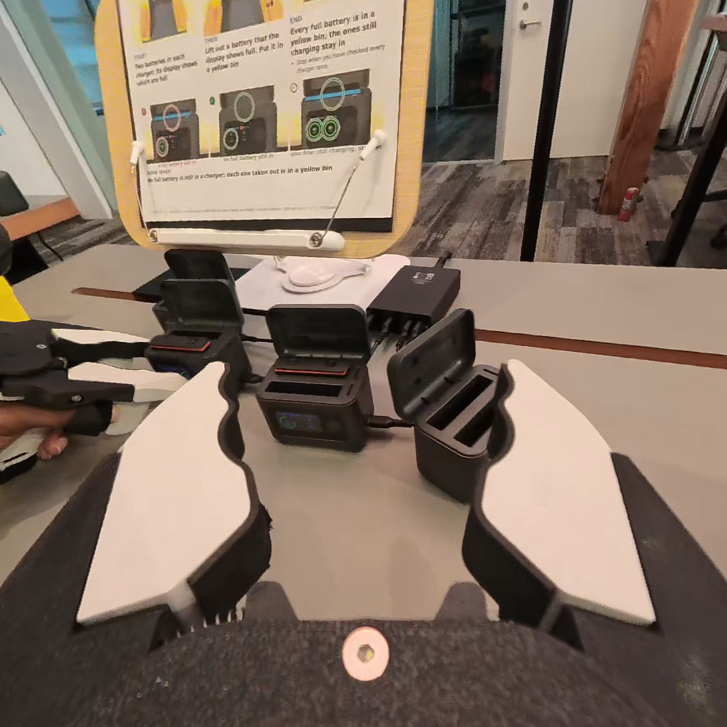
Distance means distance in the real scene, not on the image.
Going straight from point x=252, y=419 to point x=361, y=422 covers 10.8 centimetres.
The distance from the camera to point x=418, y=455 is 24.0 centimetres.
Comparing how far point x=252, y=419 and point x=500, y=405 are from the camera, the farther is point x=252, y=419.
